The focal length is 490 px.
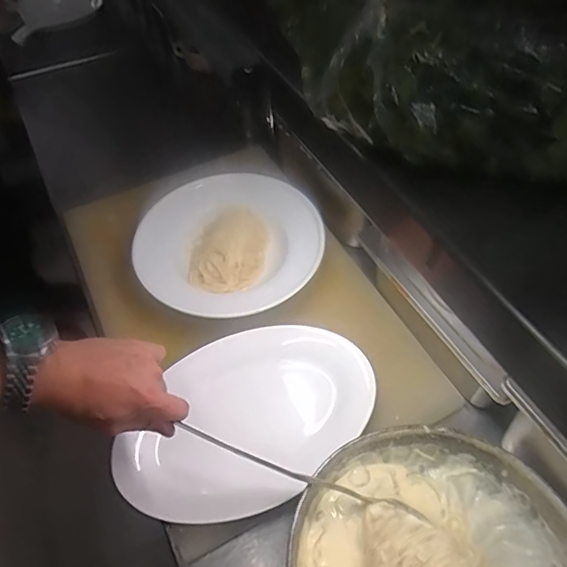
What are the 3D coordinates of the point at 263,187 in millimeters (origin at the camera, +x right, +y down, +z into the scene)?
(-28, -137, 703)

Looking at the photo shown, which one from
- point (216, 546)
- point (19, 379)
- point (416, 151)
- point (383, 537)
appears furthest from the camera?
point (216, 546)

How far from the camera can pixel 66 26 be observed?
1.193 m

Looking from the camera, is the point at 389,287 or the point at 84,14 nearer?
the point at 389,287

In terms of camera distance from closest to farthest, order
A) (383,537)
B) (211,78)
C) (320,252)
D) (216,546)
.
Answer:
1. (383,537)
2. (216,546)
3. (320,252)
4. (211,78)

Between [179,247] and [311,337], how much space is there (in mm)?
229

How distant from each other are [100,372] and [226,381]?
8.07 inches

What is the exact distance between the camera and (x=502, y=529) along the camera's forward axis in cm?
48.6

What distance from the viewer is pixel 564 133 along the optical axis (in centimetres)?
20.5

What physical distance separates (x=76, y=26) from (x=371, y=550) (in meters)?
1.293

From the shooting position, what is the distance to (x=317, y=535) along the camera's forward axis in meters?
0.469

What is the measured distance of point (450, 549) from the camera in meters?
0.436

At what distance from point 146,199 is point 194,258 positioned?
7.49 inches

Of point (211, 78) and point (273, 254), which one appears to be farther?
point (211, 78)

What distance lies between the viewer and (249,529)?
51.7 cm

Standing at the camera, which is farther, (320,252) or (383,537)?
(320,252)

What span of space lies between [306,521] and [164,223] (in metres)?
0.423

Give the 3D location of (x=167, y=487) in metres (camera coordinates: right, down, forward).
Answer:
(-0.119, 0.209, 0.507)

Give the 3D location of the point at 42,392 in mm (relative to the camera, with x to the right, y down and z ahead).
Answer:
(-189, 85, 386)

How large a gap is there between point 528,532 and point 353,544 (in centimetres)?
17.1

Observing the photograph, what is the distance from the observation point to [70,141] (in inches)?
45.06

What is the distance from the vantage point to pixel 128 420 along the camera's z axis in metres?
0.414

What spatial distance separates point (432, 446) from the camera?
51.3 cm
